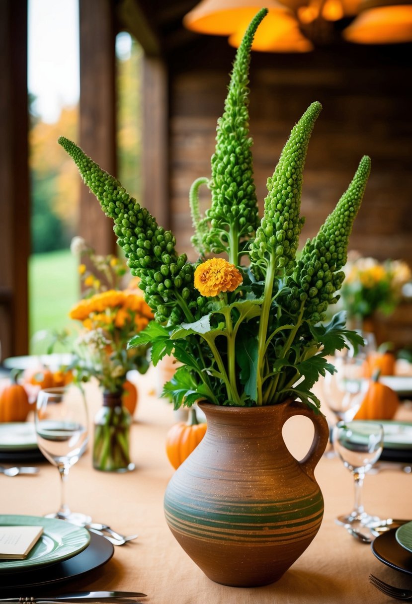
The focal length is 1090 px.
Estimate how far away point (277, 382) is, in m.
1.345
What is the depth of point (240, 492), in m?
1.288
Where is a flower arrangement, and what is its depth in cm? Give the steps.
Position in the image: (234, 296)
Endpoints: (252, 21), (252, 405)
Size in the image = 405 - 21 = 384 px
Real size ≈ 46.6 cm
Distance from the camera = focal length · real size / size in the image = 1090 · 46.6 / 384 = 132.3 cm
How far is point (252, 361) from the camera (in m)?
1.318
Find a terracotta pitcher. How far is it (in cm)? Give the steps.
Position in the image: (247, 495)
Endpoints: (224, 584), (271, 406)
Size in the image = √((271 - 224)² + (584 - 406)²) = 184 px
Real size ≈ 22.1 cm
Distance from the camera = focal length · real size / size in the image = 1090 · 22.1 / 184 = 130.9 cm
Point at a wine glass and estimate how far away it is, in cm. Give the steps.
Position in the image: (62, 436)
Endpoints: (58, 387), (69, 521)
Size in the image = √((69 - 58)² + (521 - 387)²) = 134 px
Real size ≈ 19.7 cm
Distance from the camera = focal length · real size / size in the image = 1090 · 19.7 / 134 = 160.2 cm
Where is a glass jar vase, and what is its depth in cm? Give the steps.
Position in the image: (112, 435)
Endpoints: (112, 392), (112, 471)
Size in the image = 471 - 392 = 79 px
Real size ≈ 13.1 cm
Distance from the camera = focal length · real size / size in the image = 1090 · 13.1 / 79 = 180.7 cm
